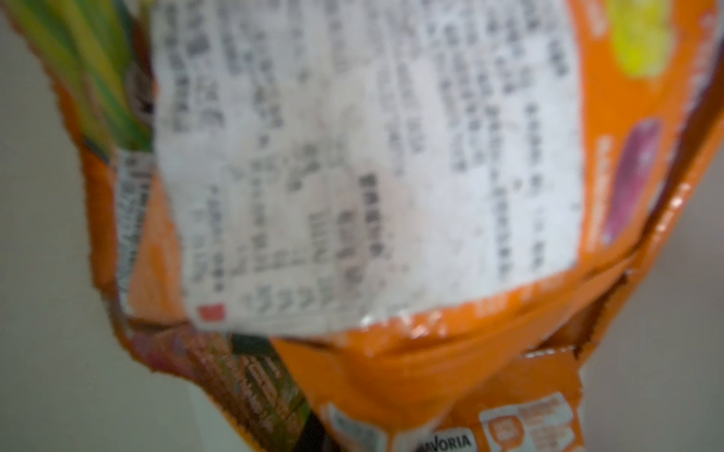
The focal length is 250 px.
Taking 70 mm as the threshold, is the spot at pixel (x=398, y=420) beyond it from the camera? no
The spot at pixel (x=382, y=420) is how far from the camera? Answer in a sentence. Relative to the camera, the spot at pixel (x=382, y=420) sits at a depth of 51 mm.
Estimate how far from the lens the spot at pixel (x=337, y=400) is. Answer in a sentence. The camera sees the spot at pixel (x=337, y=400) at a depth of 50 mm.
